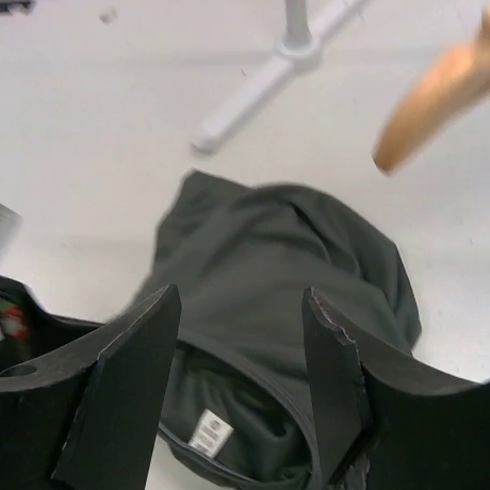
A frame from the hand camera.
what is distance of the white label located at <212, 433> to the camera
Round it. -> 0.33 metres
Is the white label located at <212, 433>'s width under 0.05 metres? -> yep
